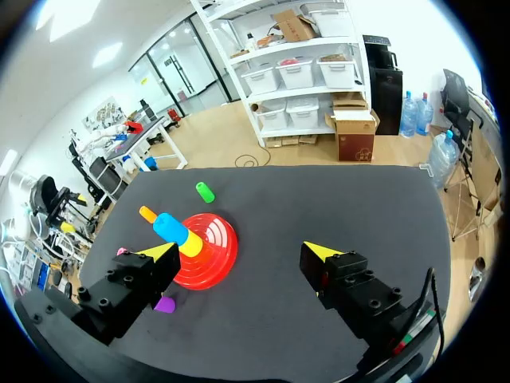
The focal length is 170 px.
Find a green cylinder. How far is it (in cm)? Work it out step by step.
Pixel: (205, 193)
Edges: (198, 183), (212, 201)
Apparent span = √((212 − 198)² + (201 − 183)²) = 23 px
True span ≈ 5.8 cm
Distance = focal length × true span ÷ apparent span = 170 × 5.8 ÷ 23 = 42.9 cm
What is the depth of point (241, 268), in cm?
27.8
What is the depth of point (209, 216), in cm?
35.6
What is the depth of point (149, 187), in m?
0.617
